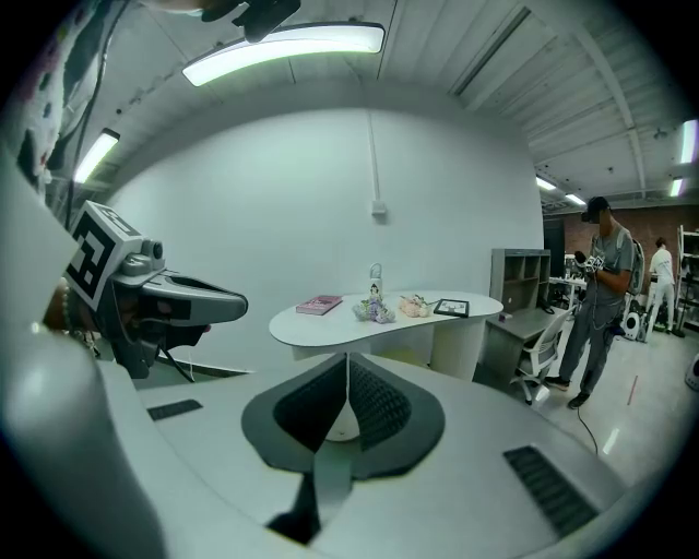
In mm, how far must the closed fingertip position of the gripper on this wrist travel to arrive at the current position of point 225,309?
115

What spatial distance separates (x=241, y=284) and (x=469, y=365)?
152.4 cm

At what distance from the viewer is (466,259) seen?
1112 millimetres

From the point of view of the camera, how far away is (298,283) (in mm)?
1069

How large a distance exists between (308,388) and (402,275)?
1.090 m

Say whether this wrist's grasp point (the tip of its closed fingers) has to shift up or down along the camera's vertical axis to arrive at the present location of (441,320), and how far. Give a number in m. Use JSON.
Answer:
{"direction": "down", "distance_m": 0.131}

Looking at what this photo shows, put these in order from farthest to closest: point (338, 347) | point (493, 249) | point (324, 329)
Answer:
point (493, 249), point (324, 329), point (338, 347)

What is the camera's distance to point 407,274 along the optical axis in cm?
110.2

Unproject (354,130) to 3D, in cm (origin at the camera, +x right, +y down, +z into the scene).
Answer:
(1.7, -103.0, 94.4)

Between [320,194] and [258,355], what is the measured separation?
1.291m

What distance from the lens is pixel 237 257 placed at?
40.25 inches

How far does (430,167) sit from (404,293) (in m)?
0.932

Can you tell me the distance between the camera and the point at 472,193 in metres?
1.043

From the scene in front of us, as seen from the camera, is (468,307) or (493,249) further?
(493,249)

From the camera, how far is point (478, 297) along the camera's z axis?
0.803m

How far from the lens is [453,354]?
0.729m

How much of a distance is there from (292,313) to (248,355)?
0.781 m

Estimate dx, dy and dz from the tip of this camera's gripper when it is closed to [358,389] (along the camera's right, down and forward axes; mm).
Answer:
(11, 21, -13)

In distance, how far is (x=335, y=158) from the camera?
97.0cm

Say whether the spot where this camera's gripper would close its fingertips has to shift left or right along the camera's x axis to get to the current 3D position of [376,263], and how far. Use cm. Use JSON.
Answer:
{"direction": "right", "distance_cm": 14.6}

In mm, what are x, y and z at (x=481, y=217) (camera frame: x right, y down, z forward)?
(1029, -459, 1073)

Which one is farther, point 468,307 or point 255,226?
point 255,226

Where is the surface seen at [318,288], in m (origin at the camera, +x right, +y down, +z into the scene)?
(-0.225, 0.091, 1.082)

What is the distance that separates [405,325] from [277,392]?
23.53 inches

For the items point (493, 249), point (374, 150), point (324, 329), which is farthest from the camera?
point (493, 249)

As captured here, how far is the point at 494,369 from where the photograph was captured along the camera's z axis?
3.460 feet
